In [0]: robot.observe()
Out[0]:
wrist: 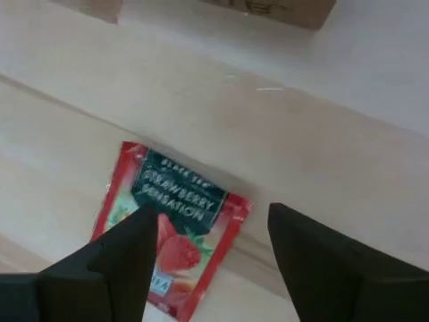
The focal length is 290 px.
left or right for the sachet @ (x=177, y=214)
Left.
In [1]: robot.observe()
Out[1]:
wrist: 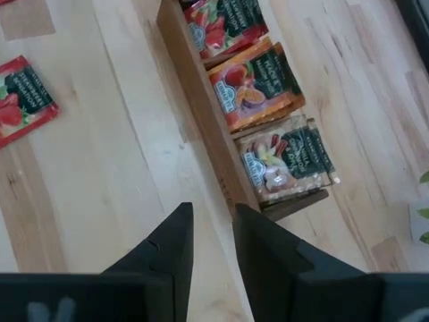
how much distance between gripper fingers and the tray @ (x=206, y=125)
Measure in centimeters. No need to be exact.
Approximately 19cm.
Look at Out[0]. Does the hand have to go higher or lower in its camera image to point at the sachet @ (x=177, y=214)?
Down.
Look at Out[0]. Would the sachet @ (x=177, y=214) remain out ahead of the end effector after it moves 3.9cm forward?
No.
